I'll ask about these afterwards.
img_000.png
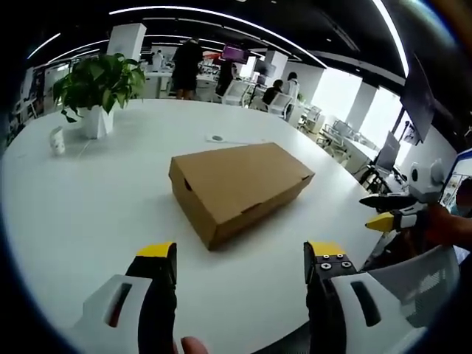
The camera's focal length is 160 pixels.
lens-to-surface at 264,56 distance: 5.143 m
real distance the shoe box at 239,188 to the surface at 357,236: 0.398 m
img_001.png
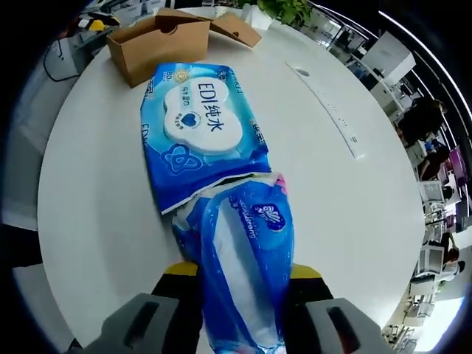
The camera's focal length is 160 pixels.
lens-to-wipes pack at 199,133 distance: 0.126 m
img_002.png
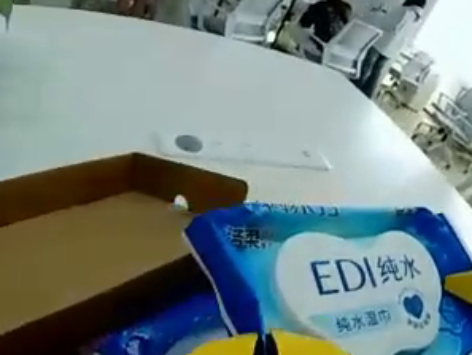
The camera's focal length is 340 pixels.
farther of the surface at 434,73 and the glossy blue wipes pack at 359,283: the surface at 434,73
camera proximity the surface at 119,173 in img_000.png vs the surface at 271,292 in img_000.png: the surface at 271,292 in img_000.png
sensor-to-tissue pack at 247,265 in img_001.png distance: 0.078 m
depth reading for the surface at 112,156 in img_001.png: 0.133 m
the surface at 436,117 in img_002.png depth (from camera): 3.599 m
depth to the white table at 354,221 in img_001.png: 0.185 m
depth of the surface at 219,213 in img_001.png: 0.085 m
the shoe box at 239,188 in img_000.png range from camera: 0.244 m
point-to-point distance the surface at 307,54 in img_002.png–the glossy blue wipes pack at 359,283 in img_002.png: 2.989 m
